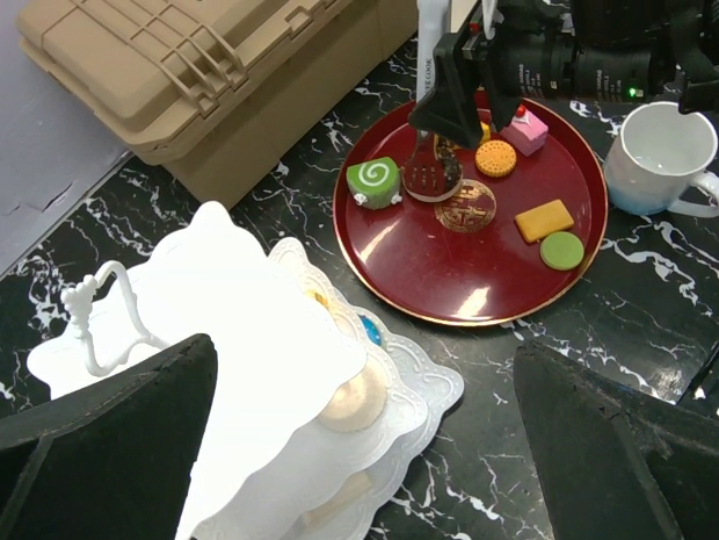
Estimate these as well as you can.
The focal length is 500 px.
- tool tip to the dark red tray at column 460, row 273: 41.6 cm
